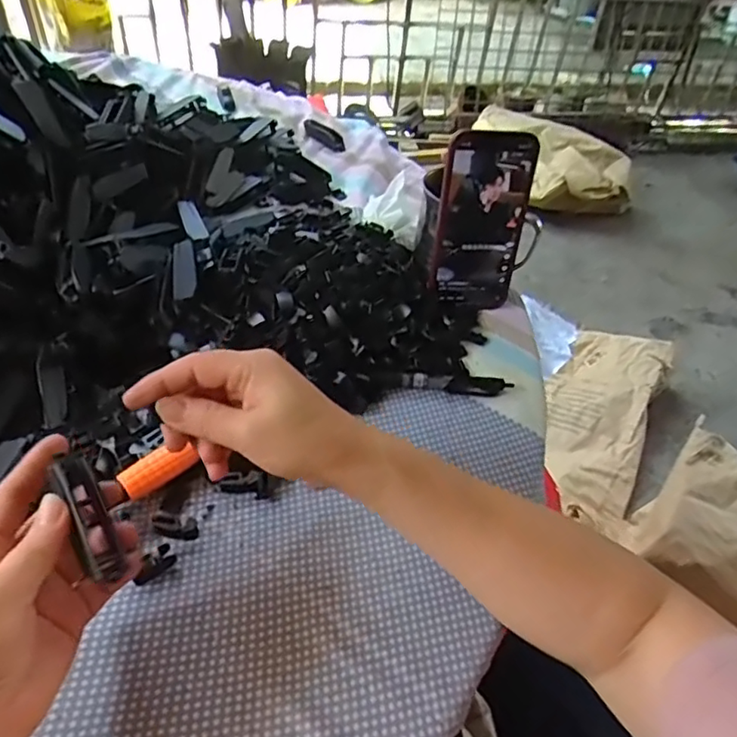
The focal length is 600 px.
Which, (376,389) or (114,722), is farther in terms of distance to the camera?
(376,389)

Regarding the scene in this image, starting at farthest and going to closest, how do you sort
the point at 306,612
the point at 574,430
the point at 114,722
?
the point at 574,430
the point at 306,612
the point at 114,722

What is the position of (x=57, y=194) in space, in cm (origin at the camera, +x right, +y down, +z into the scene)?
(-27.1, -15.1, 52.2)

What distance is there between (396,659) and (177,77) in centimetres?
92.1

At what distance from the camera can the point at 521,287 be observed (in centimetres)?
224.8

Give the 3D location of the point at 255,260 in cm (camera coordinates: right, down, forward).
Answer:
(-9.9, -9.5, 52.9)

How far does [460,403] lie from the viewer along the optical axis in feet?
1.60

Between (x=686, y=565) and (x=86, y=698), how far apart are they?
3.790 feet

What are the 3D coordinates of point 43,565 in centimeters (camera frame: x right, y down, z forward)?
(-14.9, 9.0, 27.5)

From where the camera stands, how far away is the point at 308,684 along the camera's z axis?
32.8 centimetres

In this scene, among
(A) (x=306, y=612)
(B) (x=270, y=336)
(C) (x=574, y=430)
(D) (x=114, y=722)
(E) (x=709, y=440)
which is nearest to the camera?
(D) (x=114, y=722)

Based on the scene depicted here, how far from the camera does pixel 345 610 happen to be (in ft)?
1.17

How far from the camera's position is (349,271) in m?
0.52

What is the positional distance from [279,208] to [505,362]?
0.32 metres

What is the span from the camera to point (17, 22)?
7.342 ft

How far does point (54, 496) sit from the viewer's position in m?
0.29

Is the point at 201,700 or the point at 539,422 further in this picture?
the point at 539,422

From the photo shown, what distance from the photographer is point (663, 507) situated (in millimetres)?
1230

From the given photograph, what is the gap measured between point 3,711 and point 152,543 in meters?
0.13

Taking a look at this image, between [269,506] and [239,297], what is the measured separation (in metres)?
0.18

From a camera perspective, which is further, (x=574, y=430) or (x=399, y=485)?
(x=574, y=430)

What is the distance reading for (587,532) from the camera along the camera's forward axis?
1.181 ft

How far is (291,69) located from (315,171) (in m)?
1.97
